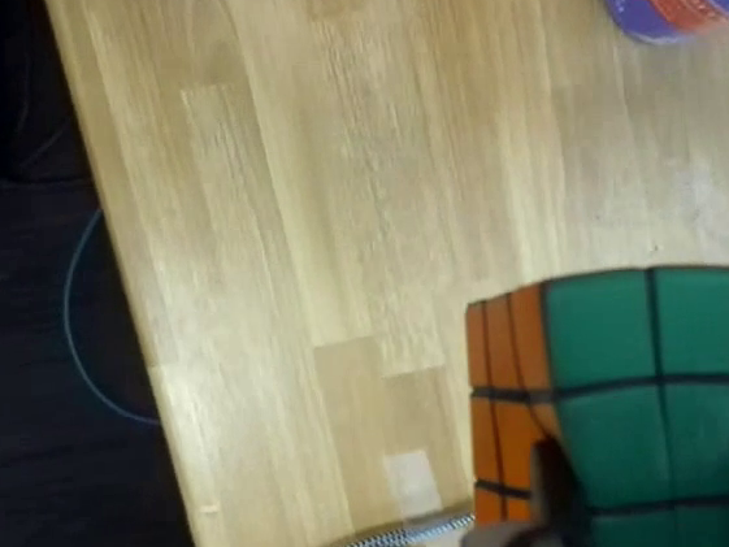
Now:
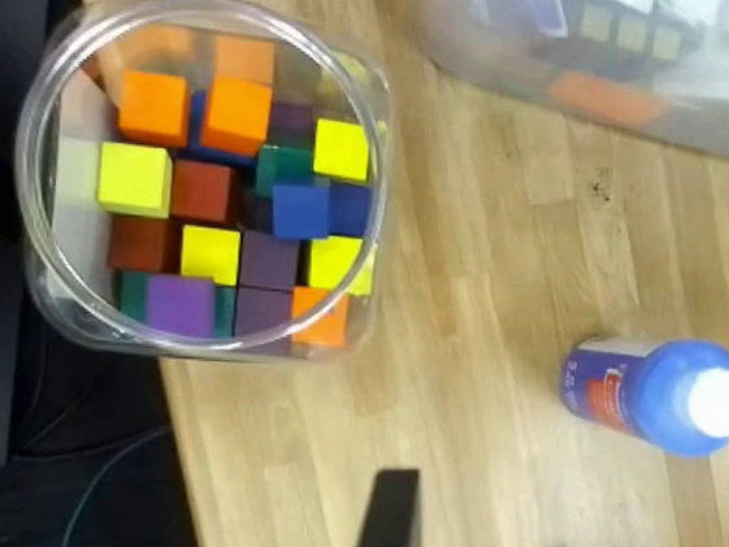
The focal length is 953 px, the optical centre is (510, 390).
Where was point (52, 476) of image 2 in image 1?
[50, 208]
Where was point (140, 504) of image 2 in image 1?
hidden
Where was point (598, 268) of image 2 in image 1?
out of view
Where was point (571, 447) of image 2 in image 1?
[616, 81]
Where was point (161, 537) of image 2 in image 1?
hidden
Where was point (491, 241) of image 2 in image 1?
out of view
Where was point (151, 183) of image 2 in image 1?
out of view
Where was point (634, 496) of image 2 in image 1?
[703, 158]
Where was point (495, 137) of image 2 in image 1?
out of view
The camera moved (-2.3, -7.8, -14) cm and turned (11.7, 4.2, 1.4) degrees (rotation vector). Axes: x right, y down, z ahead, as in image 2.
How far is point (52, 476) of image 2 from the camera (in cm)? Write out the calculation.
In image 1: (50, 208)
Lens distortion: small
Without the rotation = (50, 208) rotated by (-11.7, -4.2, -1.4) degrees = (-33, 414)
Parallax in x = -33 − 52 = -85 px
Pixels from centre = -33 − 510 = -543 px
Depth = (focal length × move right − pixels from centre × move ahead) ÷ parallax = (953 × (-2.3) − (-543) × (-14)) ÷ (-85) = (-2191.9 − 7602) ÷ (-85) = -9793.9 ÷ (-85) = 115.2 cm
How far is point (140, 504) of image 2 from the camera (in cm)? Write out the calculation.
In image 1: hidden, so can't triangulate
Depth ≈ 118.2 cm
